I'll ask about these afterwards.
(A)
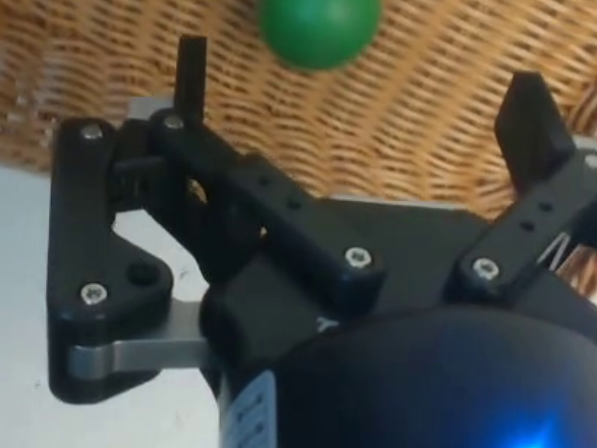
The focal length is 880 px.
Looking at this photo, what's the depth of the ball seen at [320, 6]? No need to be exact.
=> ~294 mm
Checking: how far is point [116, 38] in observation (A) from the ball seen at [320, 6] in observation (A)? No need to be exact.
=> ~86 mm
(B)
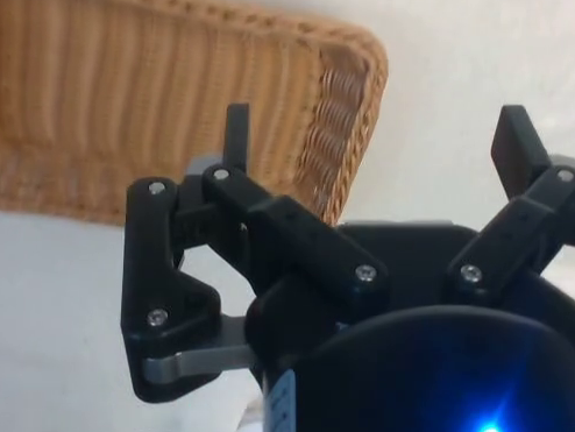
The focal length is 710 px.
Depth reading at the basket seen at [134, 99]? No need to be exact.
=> ~536 mm
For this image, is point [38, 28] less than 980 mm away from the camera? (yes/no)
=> yes
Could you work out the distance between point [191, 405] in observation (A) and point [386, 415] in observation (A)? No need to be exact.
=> ~421 mm
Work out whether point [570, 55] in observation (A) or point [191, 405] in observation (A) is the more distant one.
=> point [191, 405] in observation (A)
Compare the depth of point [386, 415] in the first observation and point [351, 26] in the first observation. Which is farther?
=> point [351, 26] in the first observation
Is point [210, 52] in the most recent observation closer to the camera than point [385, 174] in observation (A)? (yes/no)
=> no
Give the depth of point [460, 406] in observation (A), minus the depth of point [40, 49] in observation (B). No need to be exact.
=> -397 mm
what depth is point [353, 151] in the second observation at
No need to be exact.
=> ~525 mm
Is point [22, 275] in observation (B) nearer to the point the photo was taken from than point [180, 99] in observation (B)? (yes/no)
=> no
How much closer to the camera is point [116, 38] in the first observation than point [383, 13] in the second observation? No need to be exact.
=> 185 mm
